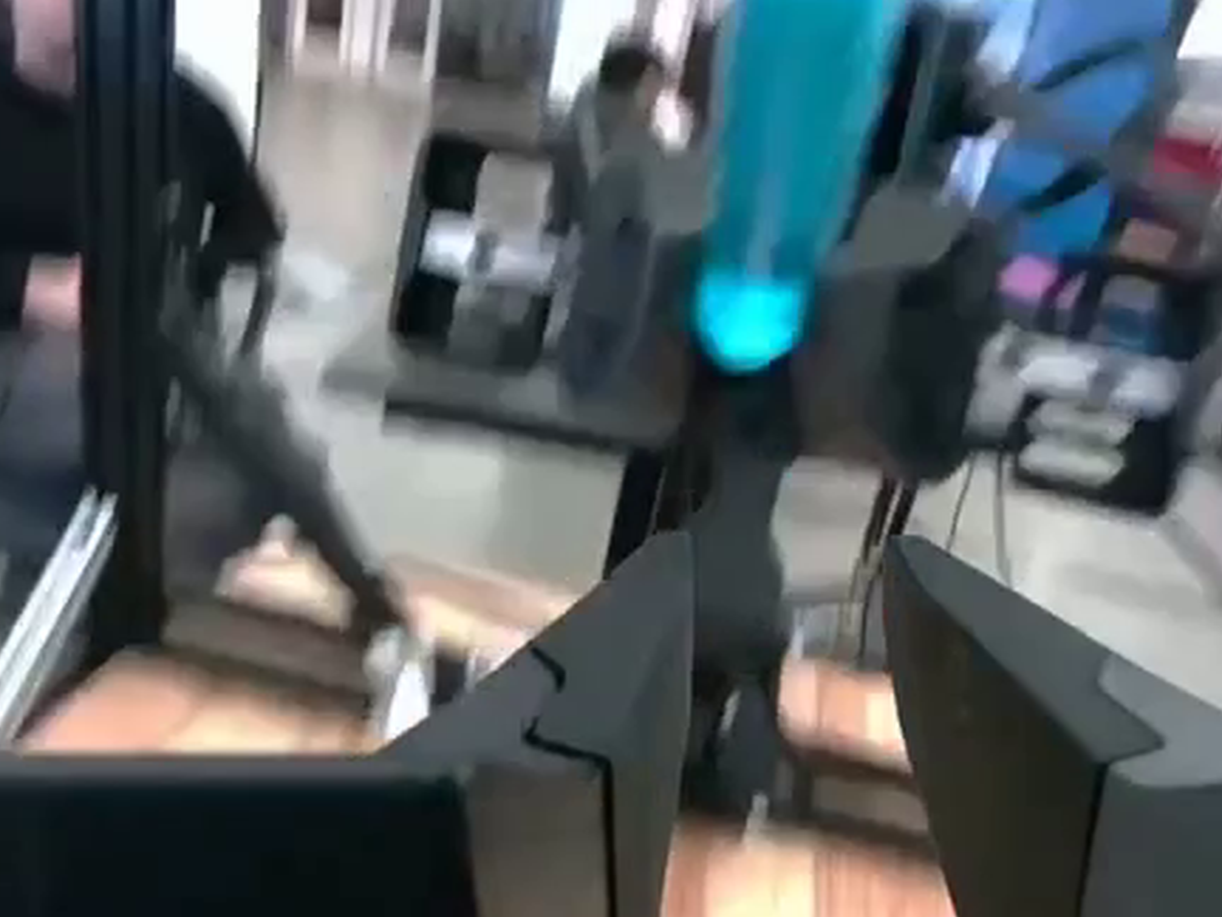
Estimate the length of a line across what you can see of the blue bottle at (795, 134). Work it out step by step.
Physical span ≈ 1.9 cm
Edges: (721, 122), (863, 145)
Apparent span = √((863 - 721)² + (145 - 122)²) = 144 px
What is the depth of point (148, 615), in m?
0.58
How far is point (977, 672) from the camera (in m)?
0.08
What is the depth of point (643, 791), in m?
0.07
